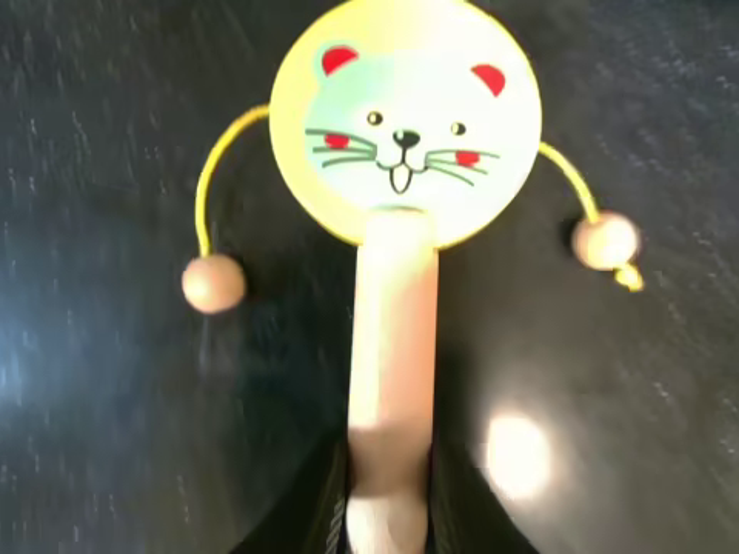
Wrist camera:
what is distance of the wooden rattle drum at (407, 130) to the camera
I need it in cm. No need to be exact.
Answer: 9 centimetres.
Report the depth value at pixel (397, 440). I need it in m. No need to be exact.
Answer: 0.08 metres.
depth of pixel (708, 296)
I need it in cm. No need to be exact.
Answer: 11 centimetres.
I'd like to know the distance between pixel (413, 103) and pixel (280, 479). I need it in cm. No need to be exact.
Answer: 8 centimetres.
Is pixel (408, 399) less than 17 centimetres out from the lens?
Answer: Yes.
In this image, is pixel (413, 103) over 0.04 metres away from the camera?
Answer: Yes.
